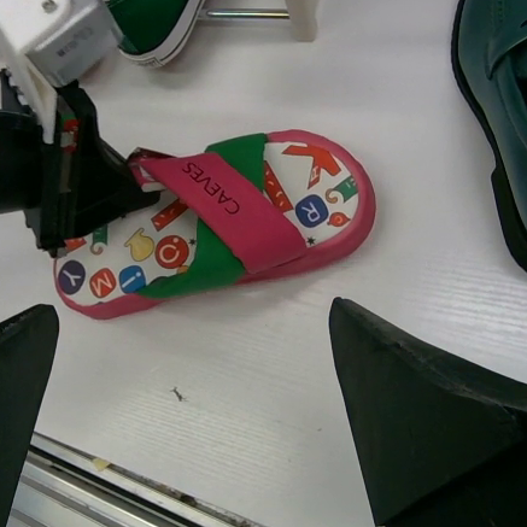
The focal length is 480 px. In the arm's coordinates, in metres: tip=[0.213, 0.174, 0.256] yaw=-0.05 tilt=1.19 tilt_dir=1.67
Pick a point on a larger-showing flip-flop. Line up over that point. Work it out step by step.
Larger-showing flip-flop: at (271, 205)
Going straight down, the gripper lands at: (312, 357)
Offset right in the picture ~ -0.007 m
Offset up in the picture ~ 0.095 m
Picture right, in the arm's axes = (cos(yaw), sin(yaw)) = (cos(-0.05), sin(-0.05)) = (0.999, -0.050)
Picture up, in the arm's axes = (-sin(yaw), cos(yaw)) = (0.050, 0.999)
Move = offset right * picture right + offset up * picture up = -0.007 * (0.999, -0.050) + 0.095 * (0.050, 0.999) = (-0.002, 0.095) m
Target = tip + move = (0.213, 0.174) + (-0.002, 0.095) = (0.211, 0.269) m
Length of the move = sqrt((-0.002)**2 + 0.095**2) = 0.095 m
Already lined up (within 0.02 m)? 0.095 >= 0.02, so no
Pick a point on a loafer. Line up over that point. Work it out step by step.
Loafer: at (523, 18)
Going straight down, the gripper lands at: (312, 357)
Offset right in the picture ~ 0.158 m
Offset up in the picture ~ 0.198 m
Picture right, in the arm's axes = (cos(yaw), sin(yaw)) = (cos(-0.05), sin(-0.05)) = (0.999, -0.050)
Picture up, in the arm's axes = (-sin(yaw), cos(yaw)) = (0.050, 0.999)
Move = offset right * picture right + offset up * picture up = 0.158 * (0.999, -0.050) + 0.198 * (0.050, 0.999) = (0.168, 0.190) m
Target = tip + move = (0.213, 0.174) + (0.168, 0.190) = (0.381, 0.364) m
Length of the move = sqrt(0.168**2 + 0.190**2) = 0.254 m
Already lined up (within 0.02 m)? 0.254 >= 0.02, so no
